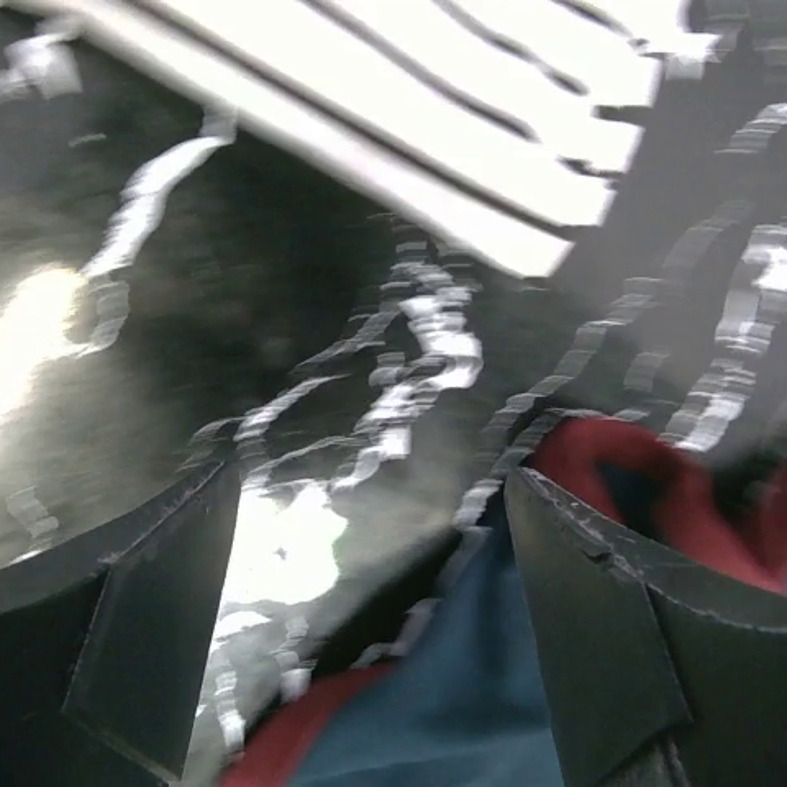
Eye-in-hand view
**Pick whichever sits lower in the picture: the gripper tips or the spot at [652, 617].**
The spot at [652, 617]

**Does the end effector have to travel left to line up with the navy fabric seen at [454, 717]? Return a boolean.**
False

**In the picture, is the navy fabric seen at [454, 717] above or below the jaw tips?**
Below

